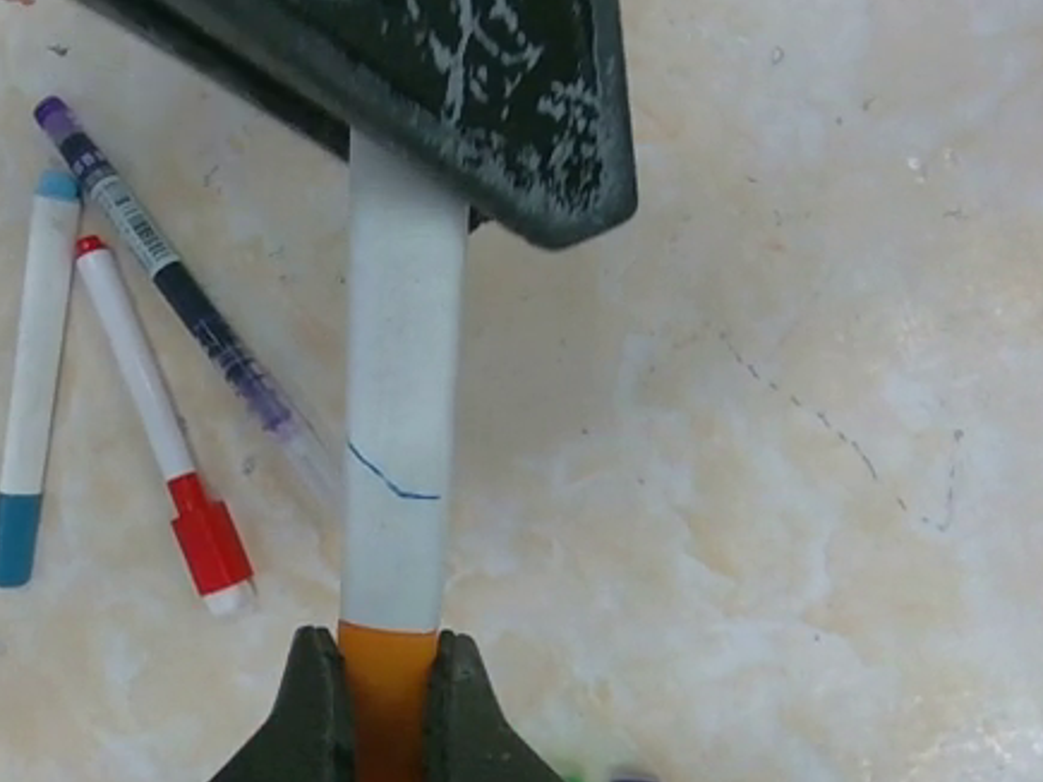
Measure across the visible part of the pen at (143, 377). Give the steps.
True size ≈ 11.2 cm
Opposite edges: (88, 239), (236, 611)
Size in pixels = √((236 − 88)² + (611 − 239)²) = 400 px
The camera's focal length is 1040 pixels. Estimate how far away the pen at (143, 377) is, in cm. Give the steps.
Depth = focal length × true size / size in pixels = 1040 × 11.2 / 400 = 29.1 cm
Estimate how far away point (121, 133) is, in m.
0.28
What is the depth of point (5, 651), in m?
0.33
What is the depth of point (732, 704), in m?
0.26
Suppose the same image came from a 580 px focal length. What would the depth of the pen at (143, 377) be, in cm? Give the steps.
Depth = focal length × true size / size in pixels = 580 × 11.2 / 400 = 16.2 cm
